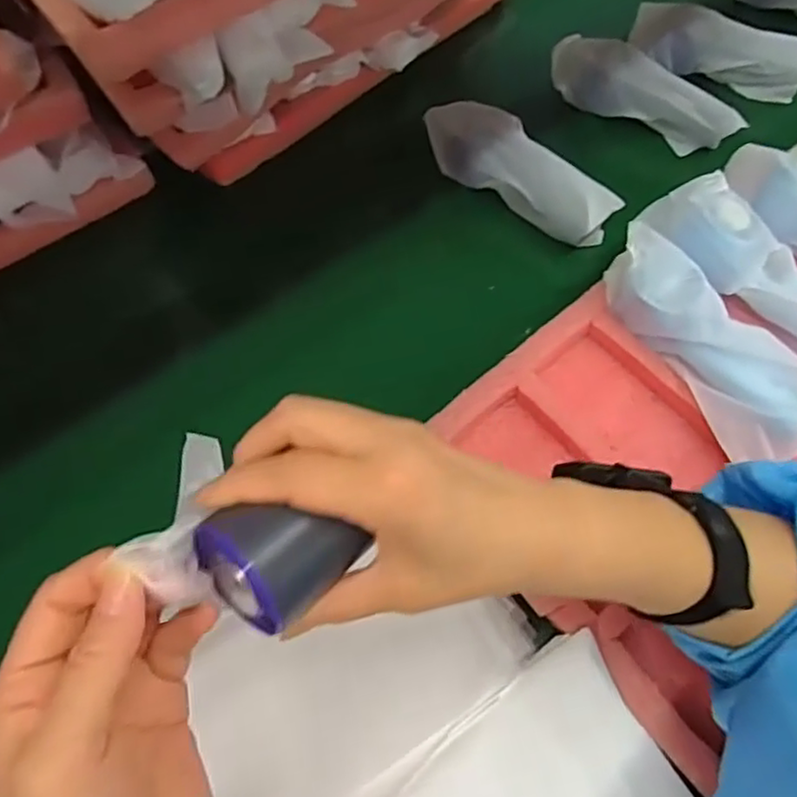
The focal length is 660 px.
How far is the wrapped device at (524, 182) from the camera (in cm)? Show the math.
Opposite edges: (426, 112), (608, 218)
Actual size ≈ 18.9 cm
Apparent size = √((608 - 426)² + (218 - 112)²) = 211 px
Depth = focal length × actual size / apparent size = 660 × 18.9 / 211 = 59.1 cm
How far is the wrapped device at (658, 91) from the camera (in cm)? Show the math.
Opposite edges: (553, 46), (737, 131)
Actual size ≈ 20.2 cm
Apparent size = √((737 - 553)² + (131 - 46)²) = 203 px
Depth = focal length × actual size / apparent size = 660 × 20.2 / 203 = 65.7 cm
